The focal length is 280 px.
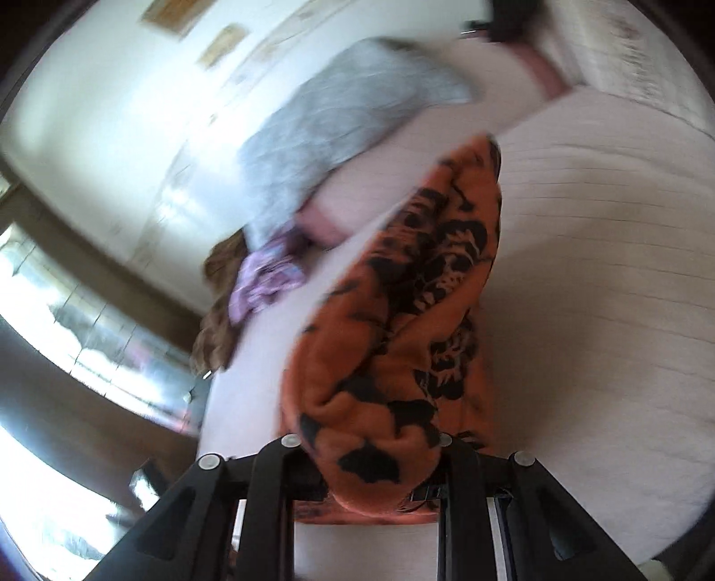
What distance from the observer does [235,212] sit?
3.024 ft

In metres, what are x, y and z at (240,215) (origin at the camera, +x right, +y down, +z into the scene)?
(-0.473, -0.380, 0.934)

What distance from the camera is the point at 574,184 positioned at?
0.269 meters

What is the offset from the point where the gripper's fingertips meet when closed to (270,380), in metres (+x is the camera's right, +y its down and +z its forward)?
(-0.197, 0.103, 0.417)

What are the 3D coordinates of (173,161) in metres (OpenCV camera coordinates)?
(-0.704, -0.565, 0.720)

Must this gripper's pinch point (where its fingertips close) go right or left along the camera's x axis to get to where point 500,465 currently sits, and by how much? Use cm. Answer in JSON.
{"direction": "right", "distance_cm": 4.0}

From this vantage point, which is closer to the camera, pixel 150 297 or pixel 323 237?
pixel 323 237

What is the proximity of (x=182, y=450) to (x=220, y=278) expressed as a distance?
73.0 cm

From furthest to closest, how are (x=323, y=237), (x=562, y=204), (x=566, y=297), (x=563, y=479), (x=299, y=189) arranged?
(x=323, y=237)
(x=299, y=189)
(x=562, y=204)
(x=566, y=297)
(x=563, y=479)

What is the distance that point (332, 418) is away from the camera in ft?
0.230

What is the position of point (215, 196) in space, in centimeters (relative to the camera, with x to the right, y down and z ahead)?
(-55.8, -44.2, 86.1)

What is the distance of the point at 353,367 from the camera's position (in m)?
0.081

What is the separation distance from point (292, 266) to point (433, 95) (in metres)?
0.506

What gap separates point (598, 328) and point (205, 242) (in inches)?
49.59

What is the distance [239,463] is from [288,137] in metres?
0.660

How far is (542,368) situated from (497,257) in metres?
0.162

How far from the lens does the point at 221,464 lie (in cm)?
6.3

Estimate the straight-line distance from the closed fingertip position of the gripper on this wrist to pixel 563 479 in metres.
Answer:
0.196

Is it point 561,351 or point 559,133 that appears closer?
point 561,351

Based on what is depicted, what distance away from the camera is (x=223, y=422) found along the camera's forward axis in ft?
2.045

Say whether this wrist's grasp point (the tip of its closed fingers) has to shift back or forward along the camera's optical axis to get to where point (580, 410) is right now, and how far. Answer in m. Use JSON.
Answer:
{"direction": "forward", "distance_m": 0.043}

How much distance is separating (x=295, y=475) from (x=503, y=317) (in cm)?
27.5

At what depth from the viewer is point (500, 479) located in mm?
60

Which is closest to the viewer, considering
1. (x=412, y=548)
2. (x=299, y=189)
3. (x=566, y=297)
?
(x=412, y=548)

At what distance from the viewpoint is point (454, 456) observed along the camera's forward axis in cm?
6.7

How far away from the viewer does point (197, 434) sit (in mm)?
929

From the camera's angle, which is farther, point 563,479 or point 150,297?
point 150,297
